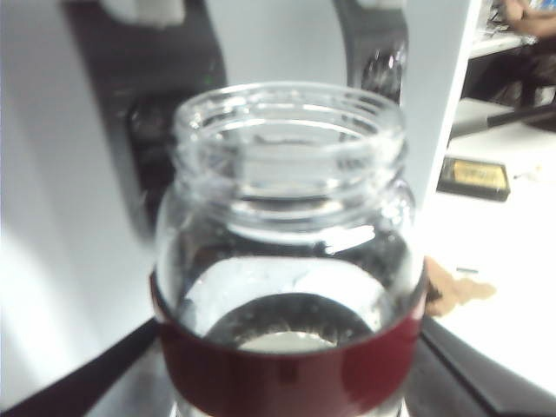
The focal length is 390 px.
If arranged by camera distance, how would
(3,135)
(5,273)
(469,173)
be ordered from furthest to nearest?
(469,173) > (5,273) > (3,135)

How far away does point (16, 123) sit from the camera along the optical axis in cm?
9.8

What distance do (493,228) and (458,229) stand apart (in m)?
0.034

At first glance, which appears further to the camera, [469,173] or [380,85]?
[469,173]

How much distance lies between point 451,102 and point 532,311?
0.612 feet

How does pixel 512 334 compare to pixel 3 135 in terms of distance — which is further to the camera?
pixel 512 334

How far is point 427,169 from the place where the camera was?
24.4cm

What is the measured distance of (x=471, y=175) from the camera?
0.457m

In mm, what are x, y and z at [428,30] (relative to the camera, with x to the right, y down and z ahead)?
(72, -90, 199)

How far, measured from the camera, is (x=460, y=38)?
0.192m

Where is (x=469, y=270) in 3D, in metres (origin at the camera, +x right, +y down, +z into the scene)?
(0.157, 0.052, 0.339)

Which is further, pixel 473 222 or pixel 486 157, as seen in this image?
pixel 486 157

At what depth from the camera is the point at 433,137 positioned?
0.229 m

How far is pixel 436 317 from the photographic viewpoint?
0.297 m

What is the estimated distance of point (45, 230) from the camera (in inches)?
4.78

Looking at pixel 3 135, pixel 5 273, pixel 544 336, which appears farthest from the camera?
pixel 544 336

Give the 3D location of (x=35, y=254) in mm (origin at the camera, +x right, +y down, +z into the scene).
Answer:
(-78, 14, 124)

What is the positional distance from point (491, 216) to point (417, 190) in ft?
0.634

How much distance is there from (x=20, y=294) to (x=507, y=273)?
1.127 feet

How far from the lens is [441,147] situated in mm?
235

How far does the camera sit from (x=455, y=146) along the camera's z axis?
544 mm

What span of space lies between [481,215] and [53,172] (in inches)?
15.60

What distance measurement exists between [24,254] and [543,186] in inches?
19.64
